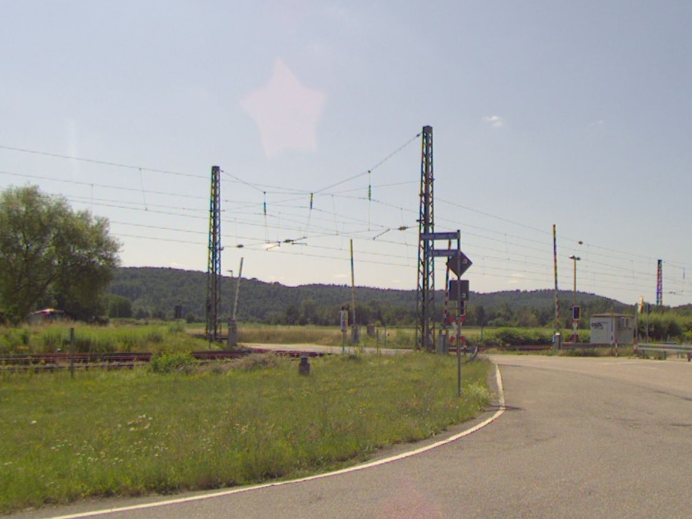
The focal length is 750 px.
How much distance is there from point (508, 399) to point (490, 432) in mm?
4398

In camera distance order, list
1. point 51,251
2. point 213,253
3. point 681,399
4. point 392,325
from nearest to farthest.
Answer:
point 681,399 → point 213,253 → point 392,325 → point 51,251

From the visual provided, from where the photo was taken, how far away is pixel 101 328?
42616 mm

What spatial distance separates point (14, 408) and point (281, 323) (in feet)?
165

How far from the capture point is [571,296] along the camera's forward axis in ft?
143

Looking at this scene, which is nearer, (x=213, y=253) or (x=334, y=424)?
(x=334, y=424)

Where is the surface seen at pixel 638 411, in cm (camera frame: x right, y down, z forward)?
(489, 244, 1217)

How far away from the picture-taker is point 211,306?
160ft

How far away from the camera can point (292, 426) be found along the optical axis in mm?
9597

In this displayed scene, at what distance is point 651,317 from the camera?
49.1 m

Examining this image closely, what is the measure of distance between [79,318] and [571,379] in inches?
1430

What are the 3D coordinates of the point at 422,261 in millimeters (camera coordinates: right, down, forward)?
(3781, 132, 36775)

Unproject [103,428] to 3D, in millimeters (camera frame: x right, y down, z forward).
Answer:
(-3092, 2082, 9573)

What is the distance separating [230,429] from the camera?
29.0 feet

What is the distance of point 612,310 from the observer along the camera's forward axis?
4652cm

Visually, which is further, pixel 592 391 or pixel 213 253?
pixel 213 253

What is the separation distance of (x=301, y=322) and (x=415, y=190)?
2900 centimetres

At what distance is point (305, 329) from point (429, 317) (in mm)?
28271

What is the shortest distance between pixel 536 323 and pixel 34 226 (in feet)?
158

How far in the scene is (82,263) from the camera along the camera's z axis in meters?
65.9

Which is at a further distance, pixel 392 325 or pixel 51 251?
pixel 51 251

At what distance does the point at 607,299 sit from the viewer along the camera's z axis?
4178 centimetres

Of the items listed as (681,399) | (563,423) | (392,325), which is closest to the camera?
(563,423)
